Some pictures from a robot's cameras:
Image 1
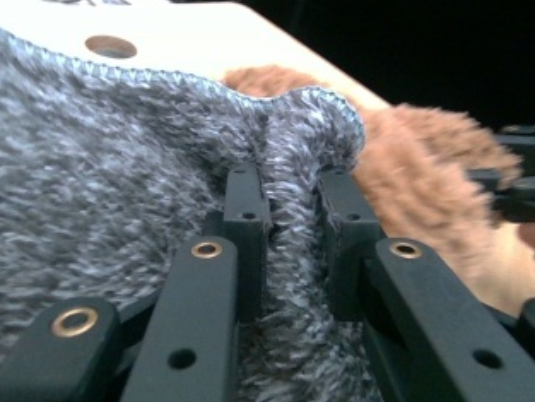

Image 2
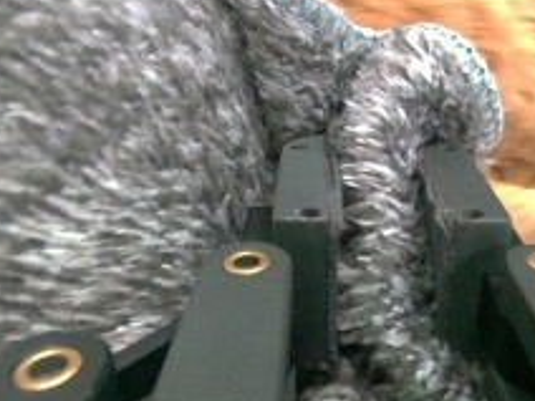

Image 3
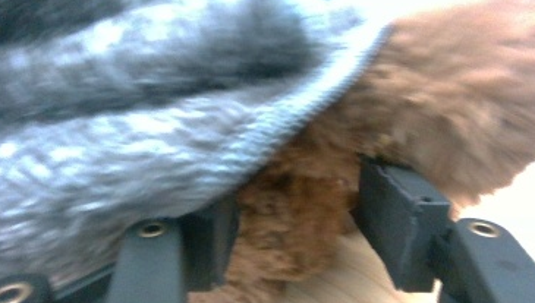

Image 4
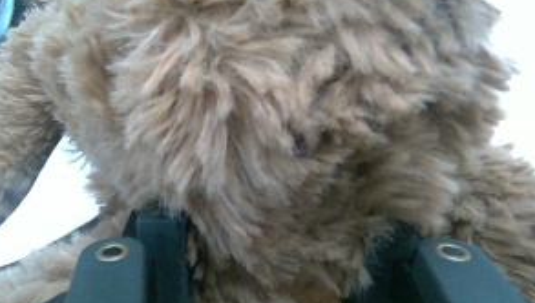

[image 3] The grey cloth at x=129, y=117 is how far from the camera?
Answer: ~8.1 cm
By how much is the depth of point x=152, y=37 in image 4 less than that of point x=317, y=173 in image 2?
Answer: 2.5 cm
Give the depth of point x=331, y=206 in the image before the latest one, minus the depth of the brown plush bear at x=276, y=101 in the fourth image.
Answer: 5.6 cm
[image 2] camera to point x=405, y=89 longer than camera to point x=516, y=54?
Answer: No
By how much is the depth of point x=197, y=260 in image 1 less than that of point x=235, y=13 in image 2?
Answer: 3.9 cm
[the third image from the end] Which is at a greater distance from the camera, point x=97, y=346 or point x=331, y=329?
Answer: Point x=331, y=329
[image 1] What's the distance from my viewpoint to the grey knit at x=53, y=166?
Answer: ~10.2 cm
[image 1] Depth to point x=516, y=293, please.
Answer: ~28.3 cm
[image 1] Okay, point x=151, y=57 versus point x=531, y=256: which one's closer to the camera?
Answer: Point x=531, y=256
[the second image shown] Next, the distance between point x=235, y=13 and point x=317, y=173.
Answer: ~3.9 cm
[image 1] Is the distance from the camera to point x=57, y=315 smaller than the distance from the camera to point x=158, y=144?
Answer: Yes
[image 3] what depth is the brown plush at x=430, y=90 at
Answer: ~7.5 cm
